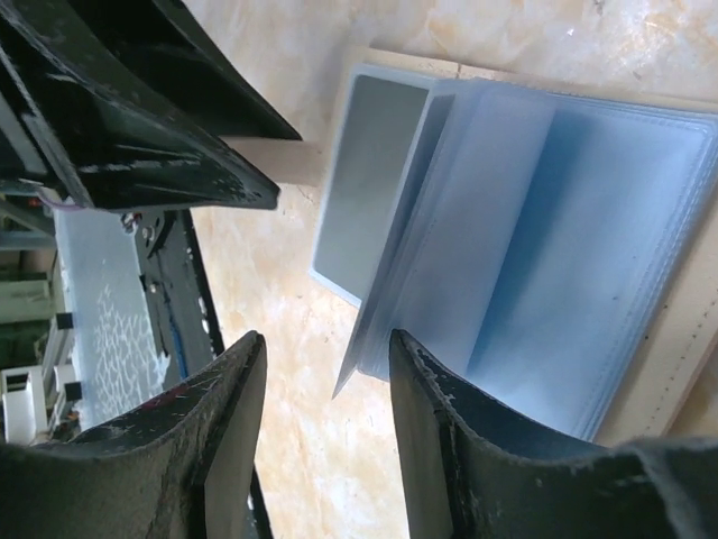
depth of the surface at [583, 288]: 0.132 meters
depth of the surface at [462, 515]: 0.067 meters
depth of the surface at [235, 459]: 0.098 meters
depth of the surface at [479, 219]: 0.142 meters
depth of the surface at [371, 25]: 0.207 meters
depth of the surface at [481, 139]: 0.135 meters
